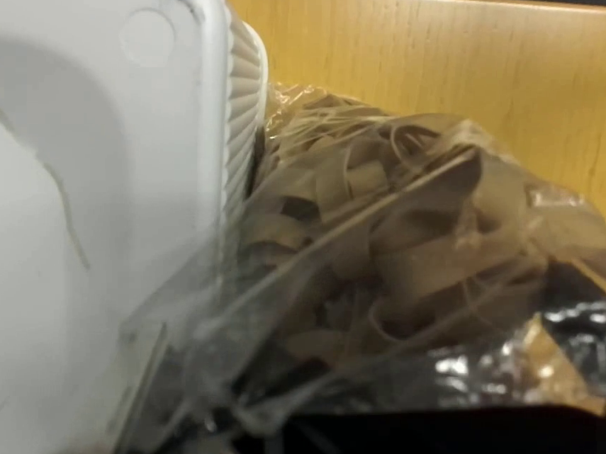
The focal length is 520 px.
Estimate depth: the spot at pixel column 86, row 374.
I'd estimate 157 mm.
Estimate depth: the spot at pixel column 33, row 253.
I'd estimate 150 mm.
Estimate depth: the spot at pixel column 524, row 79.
I'd estimate 302 mm.
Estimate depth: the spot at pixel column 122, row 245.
I'd estimate 149 mm.
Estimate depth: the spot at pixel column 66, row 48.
I'd estimate 136 mm.
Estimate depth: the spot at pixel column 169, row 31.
I'd estimate 136 mm.
